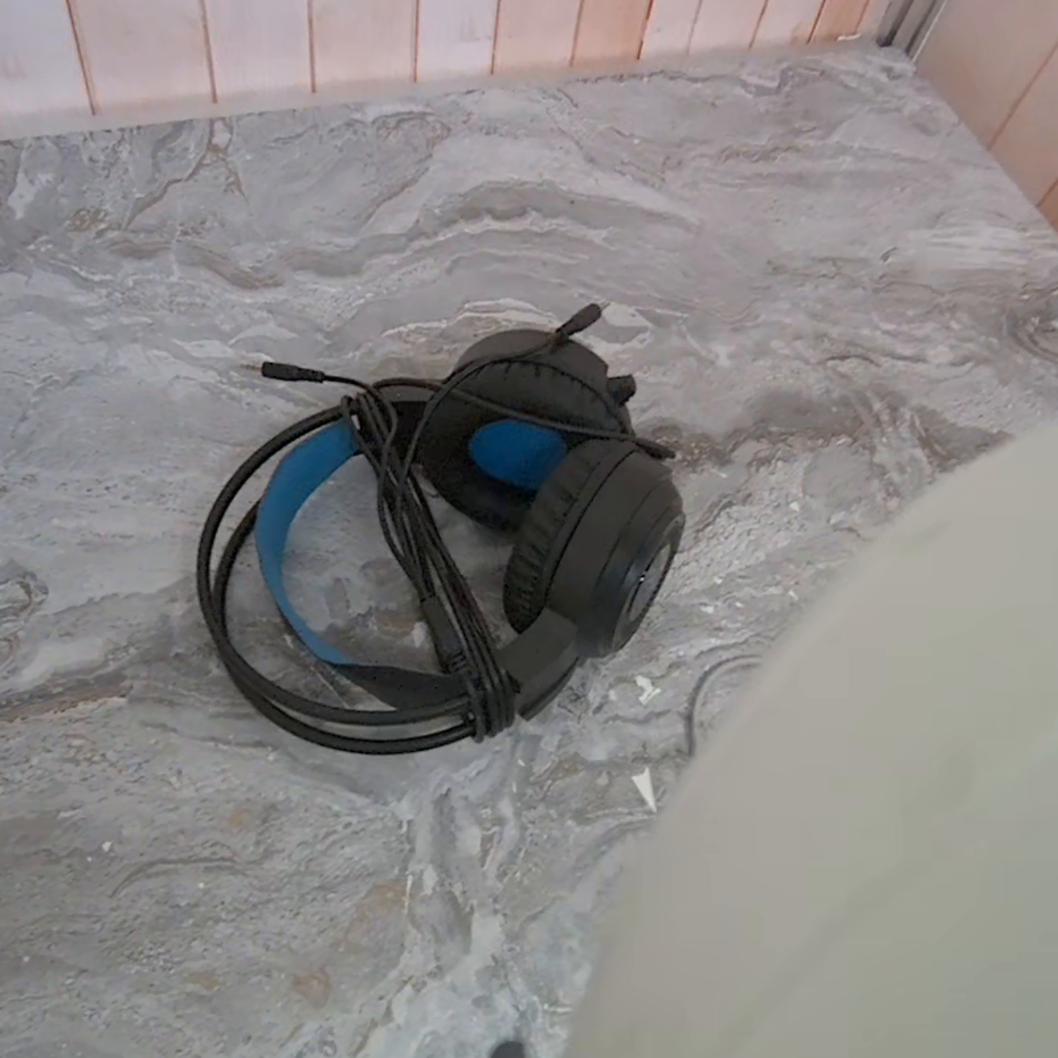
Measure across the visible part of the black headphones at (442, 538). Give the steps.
True size ≈ 23.4 cm
Endpoints: (197, 581), (679, 497)
Apparent size = sqrt((679 - 197)^2 + (581 - 497)^2) = 489 px
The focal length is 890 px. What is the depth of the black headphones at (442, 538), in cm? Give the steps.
Distance = focal length * true size / apparent size = 890 * 23.4 / 489 = 42.6 cm
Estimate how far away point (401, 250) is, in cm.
56.3
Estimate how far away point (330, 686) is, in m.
0.42
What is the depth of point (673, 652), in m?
0.47
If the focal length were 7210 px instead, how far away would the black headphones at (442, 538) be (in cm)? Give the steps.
Distance = focal length * true size / apparent size = 7210 * 23.4 / 489 = 345.0 cm
